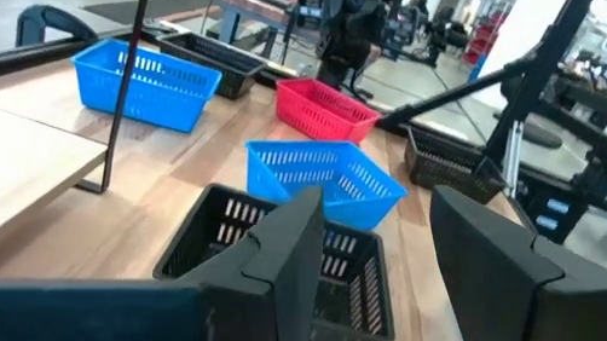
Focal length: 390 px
**Looking at this frame, should the TCP go left to align with the blue basket seen at (288, 165)? (Y/N)**
Y

**How far forward until the jaws are level with the blue basket seen at (288, 165), in centimetres?**
32.2 centimeters

